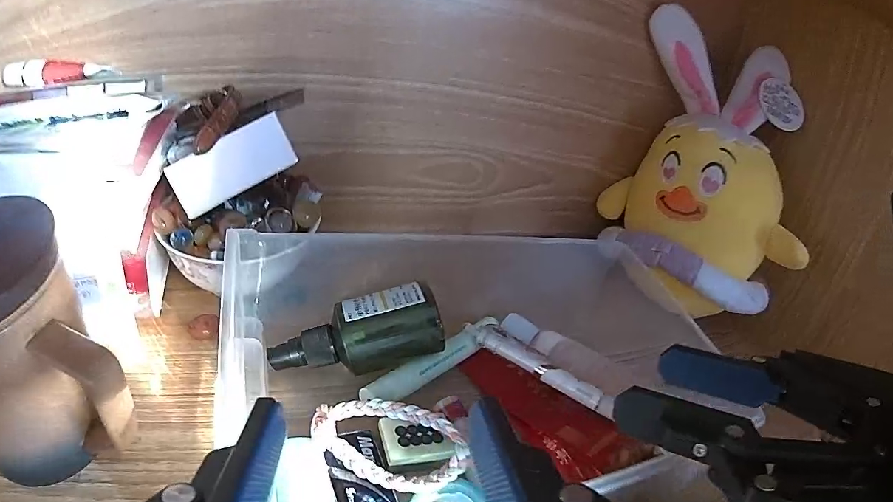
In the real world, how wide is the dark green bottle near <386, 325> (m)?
I'd put it at 0.040 m.
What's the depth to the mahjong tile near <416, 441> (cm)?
20.5 cm from the camera.
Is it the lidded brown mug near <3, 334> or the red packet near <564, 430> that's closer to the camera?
Should be the lidded brown mug.
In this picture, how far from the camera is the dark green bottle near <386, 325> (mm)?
The camera is 229 mm from the dark green bottle near <386, 325>.
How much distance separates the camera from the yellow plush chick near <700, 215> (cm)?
That's 29.1 cm.
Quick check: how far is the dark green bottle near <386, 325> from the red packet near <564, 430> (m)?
Just about 0.110 m.
